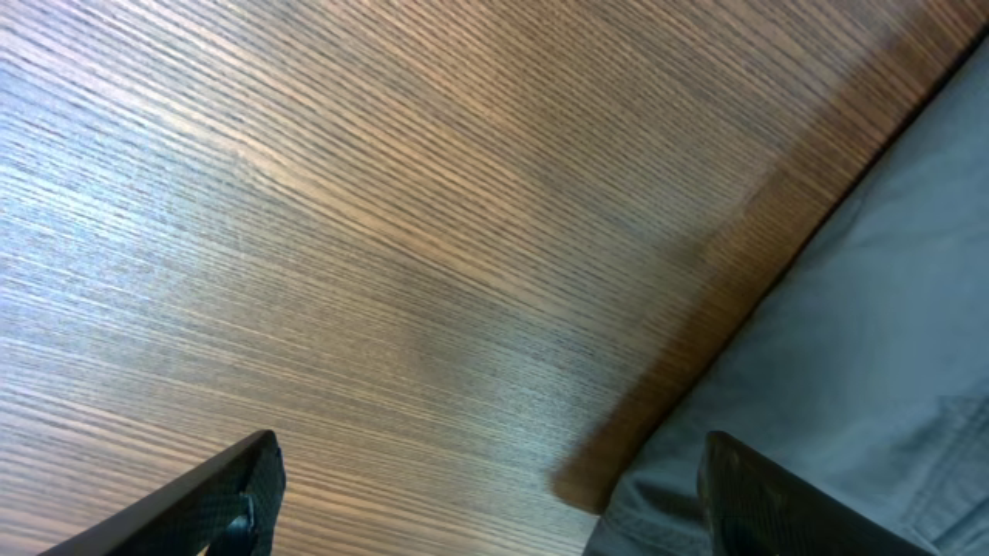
With the gripper as reference, the grey cloth @ x=846, y=383 sits to the right.
For the fingertips to be even with the grey cloth @ x=846, y=383, the arm must advance 12 cm.
